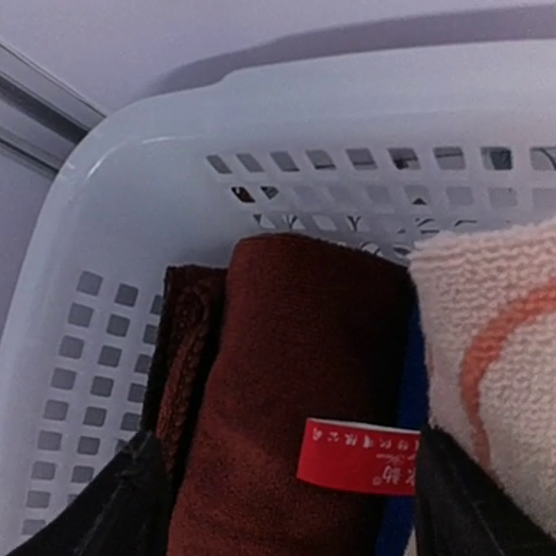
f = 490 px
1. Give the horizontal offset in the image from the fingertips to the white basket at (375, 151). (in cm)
To line the gripper up with the white basket at (375, 151), it needs to move 1.9cm to the right.
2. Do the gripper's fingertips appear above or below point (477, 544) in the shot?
In the shot, the gripper's fingertips are above point (477, 544).
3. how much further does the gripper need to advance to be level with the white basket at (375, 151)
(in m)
In the gripper's forward direction, the gap from the tips to the white basket at (375, 151) measures 0.040m.
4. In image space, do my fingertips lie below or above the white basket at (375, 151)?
The fingertips appear below the white basket at (375, 151) in the photo.
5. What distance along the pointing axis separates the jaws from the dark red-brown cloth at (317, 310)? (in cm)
Along where the gripper points, the separation between its tips and the dark red-brown cloth at (317, 310) is 4.4cm.
